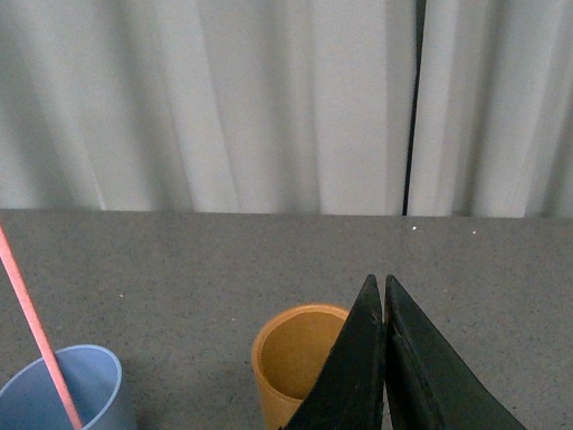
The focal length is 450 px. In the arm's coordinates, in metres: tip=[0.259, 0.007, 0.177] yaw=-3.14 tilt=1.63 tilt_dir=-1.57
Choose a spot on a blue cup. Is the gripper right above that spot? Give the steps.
Blue cup: pixel (27, 419)
Where the gripper would land: below the image
Offset right in the image ≈ -0.225 m
Offset up in the image ≈ 0.120 m
Image right, in the arm's axes = (cos(yaw), sin(yaw)) = (cos(-3.14), sin(-3.14)) = (-1.000, -0.002)
Image up, in the arm's axes = (-sin(yaw), cos(yaw)) = (0.002, -1.000)
Move = offset right × image right + offset up × image up = -0.225 × (-1.000, -0.002) + 0.120 × (0.002, -1.000) = (0.225, -0.120) m
New position = tip + move = (0.259, 0.007) + (0.225, -0.120) = (0.484, -0.113) m
Distance to move = √(0.225² + (-0.120)²) = 0.255 m
Lined up (within 0.02 m)? 0.255 ≥ 0.02, so no
